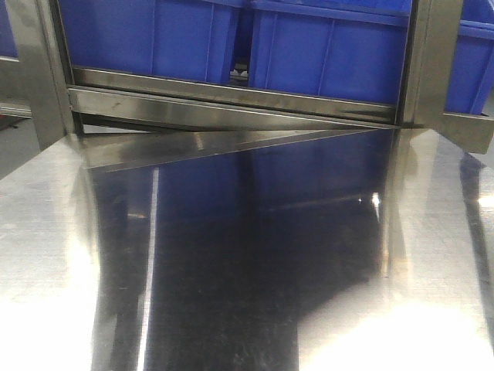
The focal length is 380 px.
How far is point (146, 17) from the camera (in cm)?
67.2
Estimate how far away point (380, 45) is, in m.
0.680
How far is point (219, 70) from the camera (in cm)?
70.5
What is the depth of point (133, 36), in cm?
68.2
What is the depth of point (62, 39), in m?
0.635
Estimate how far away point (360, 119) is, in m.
0.697
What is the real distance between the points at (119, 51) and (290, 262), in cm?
55.6
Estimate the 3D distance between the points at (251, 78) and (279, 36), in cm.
9.2
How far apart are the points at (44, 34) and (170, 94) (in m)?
0.214
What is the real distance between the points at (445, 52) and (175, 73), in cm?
46.2
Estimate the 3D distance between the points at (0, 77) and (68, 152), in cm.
17.9
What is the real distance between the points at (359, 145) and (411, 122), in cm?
11.9
